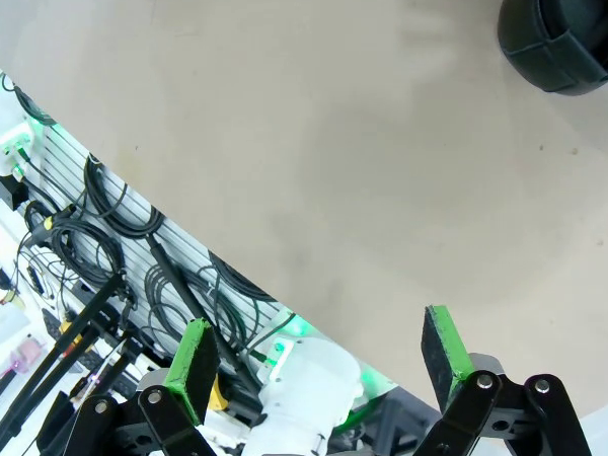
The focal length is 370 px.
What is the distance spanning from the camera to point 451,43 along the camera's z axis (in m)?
0.201

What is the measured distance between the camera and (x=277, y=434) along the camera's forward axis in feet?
1.473

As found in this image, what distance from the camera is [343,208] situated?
0.958ft

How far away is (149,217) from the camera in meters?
0.590

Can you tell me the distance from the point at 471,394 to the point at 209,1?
0.961 feet

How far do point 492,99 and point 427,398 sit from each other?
327 mm

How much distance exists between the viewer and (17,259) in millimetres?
781

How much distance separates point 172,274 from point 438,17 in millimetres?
556

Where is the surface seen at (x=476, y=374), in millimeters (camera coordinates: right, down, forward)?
(48, 41, 89)

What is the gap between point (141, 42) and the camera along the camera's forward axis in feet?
0.902

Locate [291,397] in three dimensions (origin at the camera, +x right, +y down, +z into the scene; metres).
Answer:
(-0.020, 0.250, 0.502)

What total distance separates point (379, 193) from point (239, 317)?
449 mm

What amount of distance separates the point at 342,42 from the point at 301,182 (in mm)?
116

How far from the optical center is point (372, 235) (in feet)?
0.967

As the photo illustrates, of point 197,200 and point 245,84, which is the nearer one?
point 245,84

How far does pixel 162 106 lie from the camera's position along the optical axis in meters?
0.302

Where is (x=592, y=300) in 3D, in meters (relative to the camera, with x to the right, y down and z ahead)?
(0.251, 0.061, 0.245)

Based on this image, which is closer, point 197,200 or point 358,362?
point 197,200

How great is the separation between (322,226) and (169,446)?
24.7 cm

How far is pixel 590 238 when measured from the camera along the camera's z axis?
0.732 ft

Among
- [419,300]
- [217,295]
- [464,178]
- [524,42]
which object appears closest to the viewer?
[524,42]

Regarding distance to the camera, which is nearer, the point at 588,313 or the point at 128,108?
the point at 588,313

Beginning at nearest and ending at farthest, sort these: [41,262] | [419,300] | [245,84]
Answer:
[245,84] → [419,300] → [41,262]
